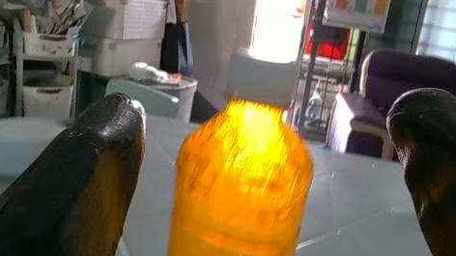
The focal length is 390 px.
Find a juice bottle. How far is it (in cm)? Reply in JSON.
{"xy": [240, 217], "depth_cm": 12.6}
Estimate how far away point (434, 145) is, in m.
0.08
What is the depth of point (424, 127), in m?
0.08
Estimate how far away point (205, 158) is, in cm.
13.0
